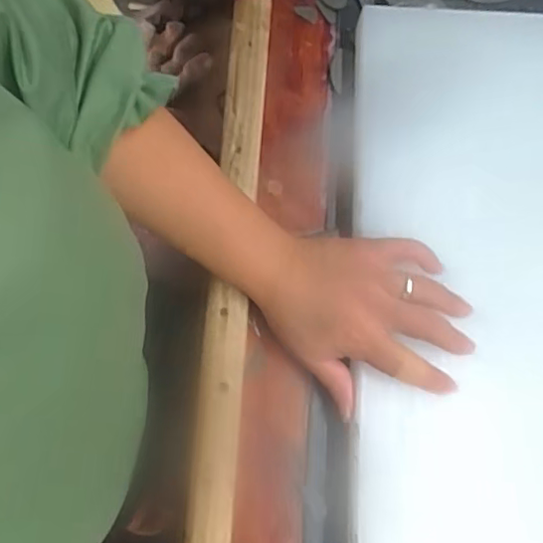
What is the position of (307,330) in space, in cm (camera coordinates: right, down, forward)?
(2.2, 4.0, 39.5)

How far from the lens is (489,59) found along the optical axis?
0.522 meters

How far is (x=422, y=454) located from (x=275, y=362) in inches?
9.19

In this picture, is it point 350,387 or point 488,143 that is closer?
point 350,387

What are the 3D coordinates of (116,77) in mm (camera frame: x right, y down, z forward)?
(-91, -113, 316)

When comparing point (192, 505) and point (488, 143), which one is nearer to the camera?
point (192, 505)

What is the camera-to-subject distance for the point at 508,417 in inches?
23.61

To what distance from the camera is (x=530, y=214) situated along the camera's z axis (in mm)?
598

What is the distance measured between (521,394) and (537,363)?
35 mm

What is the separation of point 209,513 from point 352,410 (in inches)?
4.81

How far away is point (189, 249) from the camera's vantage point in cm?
39.0

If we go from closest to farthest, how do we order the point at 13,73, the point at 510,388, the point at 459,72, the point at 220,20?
the point at 13,73
the point at 459,72
the point at 510,388
the point at 220,20

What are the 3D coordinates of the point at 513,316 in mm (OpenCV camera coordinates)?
(245, 46, 618)

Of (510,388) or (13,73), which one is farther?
(510,388)

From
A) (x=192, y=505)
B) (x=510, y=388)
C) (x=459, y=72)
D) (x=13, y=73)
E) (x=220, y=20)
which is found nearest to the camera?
(x=13, y=73)

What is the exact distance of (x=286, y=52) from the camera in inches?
19.79

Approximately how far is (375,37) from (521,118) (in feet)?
0.527

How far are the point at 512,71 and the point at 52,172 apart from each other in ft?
1.426

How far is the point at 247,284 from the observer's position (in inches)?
15.62

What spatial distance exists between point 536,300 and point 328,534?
0.342 metres

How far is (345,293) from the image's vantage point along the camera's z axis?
38.5 cm

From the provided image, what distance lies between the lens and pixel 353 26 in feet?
1.634

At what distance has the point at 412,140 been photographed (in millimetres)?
595
